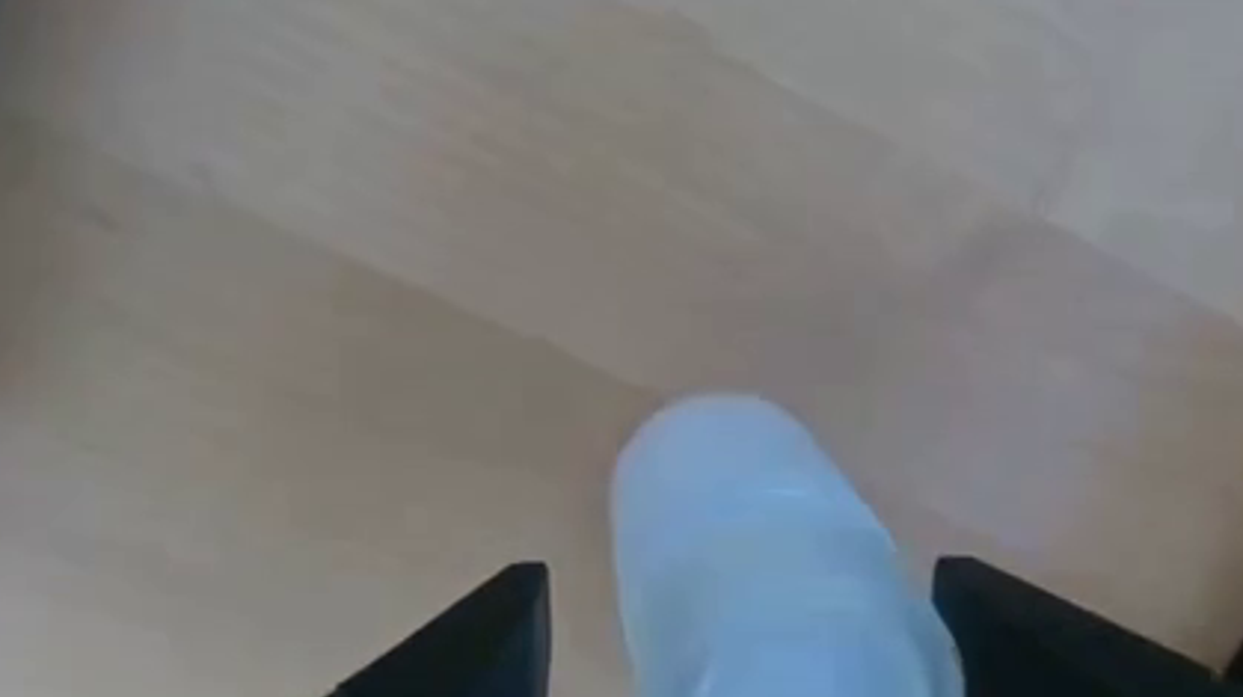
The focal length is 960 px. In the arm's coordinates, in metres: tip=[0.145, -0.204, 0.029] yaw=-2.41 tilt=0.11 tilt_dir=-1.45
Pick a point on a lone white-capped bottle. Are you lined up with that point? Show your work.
Lone white-capped bottle: at (775, 624)
Spot straight below the gripper: (752, 596)
Gap right in the picture ~ 0.000 m
Gap up in the picture ~ 0.004 m
Picture right, in the arm's axes = (cos(yaw), sin(yaw)) = (cos(-2.41), sin(-2.41)) = (-0.744, -0.668)
Picture up, in the arm's axes = (-sin(yaw), cos(yaw)) = (0.668, -0.744)
Move = gap right * picture right + gap up * picture up = 0.000 * (-0.744, -0.668) + 0.004 * (0.668, -0.744) = (0.003, -0.003) m
Target = tip + move = (0.145, -0.204) + (0.003, -0.003) = (0.148, -0.207) m
Distance to move = sqrt(0.003**2 + (-0.003)**2) = 0.004 m
Lined up (within 0.02 m)? 0.004 < 0.02, so yes
